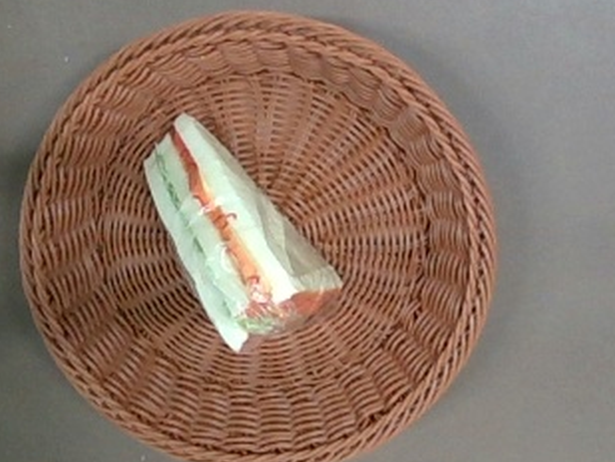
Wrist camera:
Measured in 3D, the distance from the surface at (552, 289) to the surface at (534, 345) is 4.2 cm.
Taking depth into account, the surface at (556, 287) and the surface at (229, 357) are 22.9 cm apart.
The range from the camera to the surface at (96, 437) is 57.1 cm.
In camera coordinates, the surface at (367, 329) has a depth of 52.9 cm.
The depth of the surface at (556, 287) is 53.1 cm.
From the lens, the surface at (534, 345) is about 54.2 cm away.
